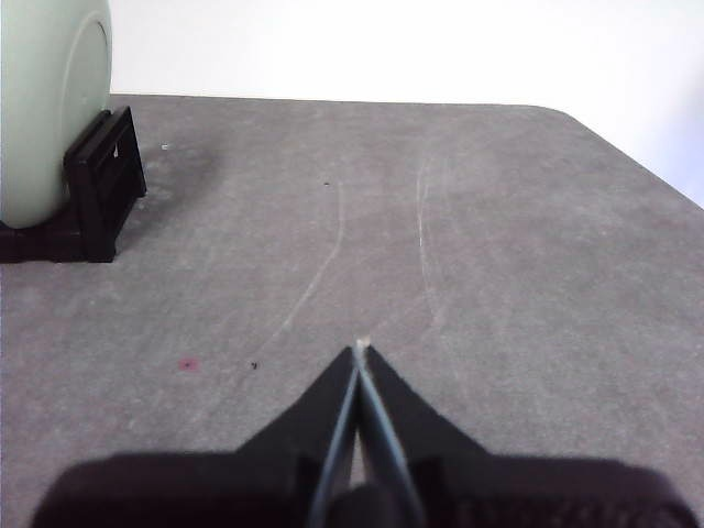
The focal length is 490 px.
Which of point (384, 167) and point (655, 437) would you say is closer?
point (655, 437)

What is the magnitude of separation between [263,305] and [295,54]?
469mm

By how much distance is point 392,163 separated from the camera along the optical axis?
55.0 centimetres

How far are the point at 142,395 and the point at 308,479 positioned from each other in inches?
9.08

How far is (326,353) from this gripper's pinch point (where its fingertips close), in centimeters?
16.7

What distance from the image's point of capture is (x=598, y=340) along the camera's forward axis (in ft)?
1.058

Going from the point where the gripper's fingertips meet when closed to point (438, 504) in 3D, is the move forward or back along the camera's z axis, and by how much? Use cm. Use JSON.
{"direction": "back", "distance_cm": 7.7}

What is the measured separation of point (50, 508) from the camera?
0.052m

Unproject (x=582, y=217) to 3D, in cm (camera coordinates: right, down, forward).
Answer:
(20.8, -4.3, 46.7)

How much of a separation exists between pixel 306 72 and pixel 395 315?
481 mm

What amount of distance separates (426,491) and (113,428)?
0.230 metres

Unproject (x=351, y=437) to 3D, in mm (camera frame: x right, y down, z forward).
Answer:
(-2, 38, 109)

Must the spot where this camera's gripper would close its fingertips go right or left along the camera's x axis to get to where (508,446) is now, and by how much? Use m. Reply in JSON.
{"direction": "right", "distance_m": 0.075}

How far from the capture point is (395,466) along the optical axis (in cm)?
8.1

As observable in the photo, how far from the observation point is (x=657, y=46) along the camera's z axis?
0.708m

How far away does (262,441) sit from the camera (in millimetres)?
82

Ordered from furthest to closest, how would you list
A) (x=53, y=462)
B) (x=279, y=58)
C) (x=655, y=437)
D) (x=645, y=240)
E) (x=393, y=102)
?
(x=393, y=102) > (x=279, y=58) > (x=645, y=240) > (x=655, y=437) > (x=53, y=462)

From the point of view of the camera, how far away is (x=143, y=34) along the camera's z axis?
651 mm

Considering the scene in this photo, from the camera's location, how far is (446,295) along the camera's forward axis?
1.159 ft

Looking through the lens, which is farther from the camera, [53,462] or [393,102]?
[393,102]

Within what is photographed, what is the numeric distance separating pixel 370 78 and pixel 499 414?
558 millimetres

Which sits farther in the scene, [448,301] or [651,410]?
[448,301]

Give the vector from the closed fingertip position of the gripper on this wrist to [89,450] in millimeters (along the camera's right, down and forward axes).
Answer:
(-128, 63, 101)

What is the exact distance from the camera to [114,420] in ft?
0.818

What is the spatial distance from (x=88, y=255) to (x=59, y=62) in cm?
13.1

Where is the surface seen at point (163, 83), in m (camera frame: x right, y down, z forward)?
(-0.272, -0.248, 0.687)

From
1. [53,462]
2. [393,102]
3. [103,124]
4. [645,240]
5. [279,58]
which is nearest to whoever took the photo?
[53,462]
